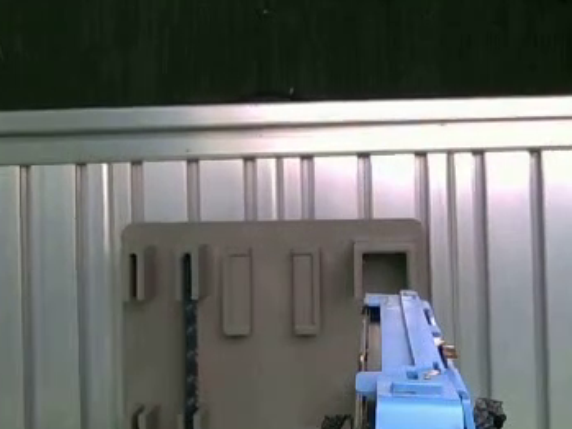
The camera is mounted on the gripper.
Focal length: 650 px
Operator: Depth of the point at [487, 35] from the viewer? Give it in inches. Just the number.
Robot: 48.1
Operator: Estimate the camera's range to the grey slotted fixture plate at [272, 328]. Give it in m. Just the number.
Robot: 0.448
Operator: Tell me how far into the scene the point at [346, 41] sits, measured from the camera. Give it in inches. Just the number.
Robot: 49.4
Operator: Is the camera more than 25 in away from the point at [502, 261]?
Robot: no
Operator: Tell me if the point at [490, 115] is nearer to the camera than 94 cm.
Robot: yes
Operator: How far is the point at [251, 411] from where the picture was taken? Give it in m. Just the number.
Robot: 0.453
